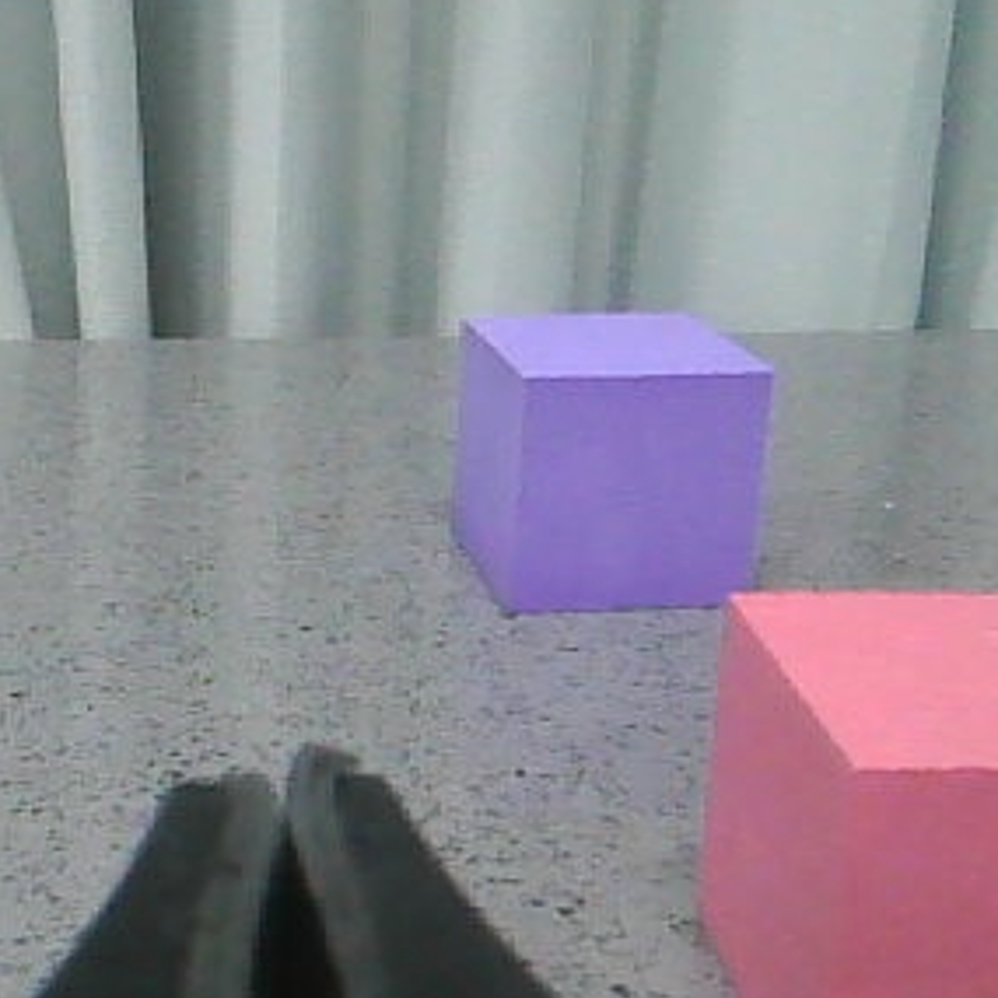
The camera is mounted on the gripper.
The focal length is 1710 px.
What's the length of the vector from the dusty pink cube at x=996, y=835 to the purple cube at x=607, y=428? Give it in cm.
18.4 cm
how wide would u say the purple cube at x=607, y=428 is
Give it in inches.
3.0 in
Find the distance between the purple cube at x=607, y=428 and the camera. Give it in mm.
399 mm
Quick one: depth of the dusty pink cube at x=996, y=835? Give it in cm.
22.6 cm
